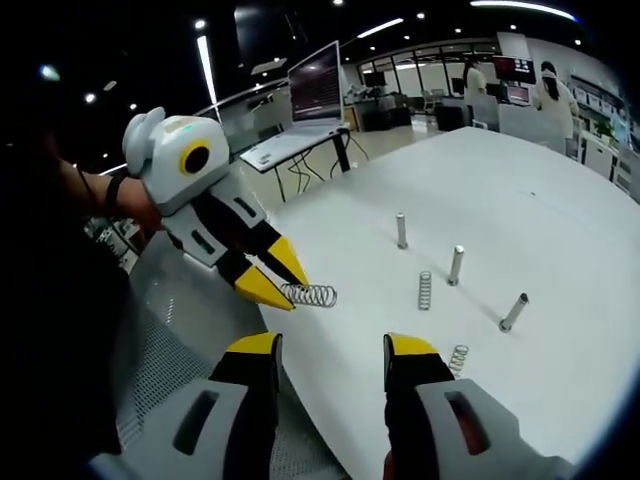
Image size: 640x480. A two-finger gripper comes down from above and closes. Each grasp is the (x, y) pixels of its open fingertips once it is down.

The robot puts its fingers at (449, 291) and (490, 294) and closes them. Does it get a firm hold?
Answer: No

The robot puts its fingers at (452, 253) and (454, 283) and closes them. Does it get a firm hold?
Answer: Yes

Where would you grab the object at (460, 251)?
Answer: [[434, 264], [476, 269]]

